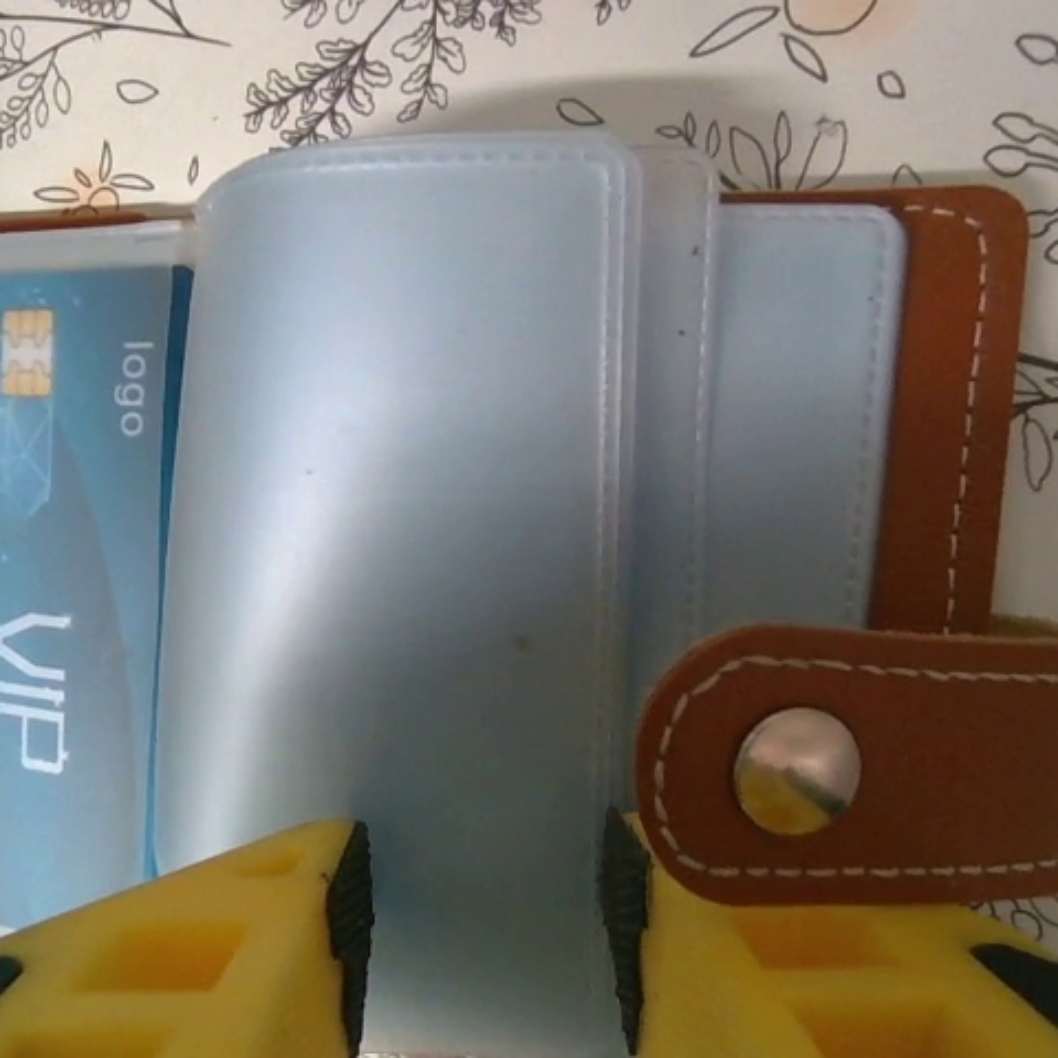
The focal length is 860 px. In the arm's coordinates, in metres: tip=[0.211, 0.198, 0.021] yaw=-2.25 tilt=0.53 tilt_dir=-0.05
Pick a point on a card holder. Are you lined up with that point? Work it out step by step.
Card holder: at (968, 397)
Spot straight below the gripper: (489, 856)
Offset right in the picture ≈ 0.047 m
Offset up in the picture ≈ 0.047 m
Picture right, in the arm's axes = (cos(yaw), sin(yaw)) = (cos(-2.25), sin(-2.25)) = (-0.628, -0.778)
Picture up, in the arm's axes = (-sin(yaw), cos(yaw)) = (0.778, -0.628)
Move = offset right * picture right + offset up * picture up = 0.047 * (-0.628, -0.778) + 0.047 * (0.778, -0.628) = (0.007, -0.066) m
Goal = tip + move = (0.211, 0.198) + (0.007, -0.066) = (0.218, 0.132) m
Distance to move = sqrt(0.007^2 + (-0.066)^2) = 0.066 m
Lined up (within 0.02 m)? 0.066 >= 0.02, so no
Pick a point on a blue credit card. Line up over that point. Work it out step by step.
Blue credit card: at (12, 640)
Spot straight below the gripper: (489, 856)
Offset right in the picture ≈ -0.064 m
Offset up in the picture ≈ 0.022 m
Picture right, in the arm's axes = (cos(yaw), sin(yaw)) = (cos(-2.25), sin(-2.25)) = (-0.628, -0.778)
Picture up, in the arm's axes = (-sin(yaw), cos(yaw)) = (0.778, -0.628)
Move = offset right * picture right + offset up * picture up = -0.064 * (-0.628, -0.778) + 0.022 * (0.778, -0.628) = (0.057, 0.036) m
Goal = tip + move = (0.211, 0.198) + (0.057, 0.036) = (0.268, 0.234) m
Distance to move = sqrt(0.057^2 + 0.036^2) = 0.067 m
Already lined up (within 0.02 m)? 0.067 >= 0.02, so no
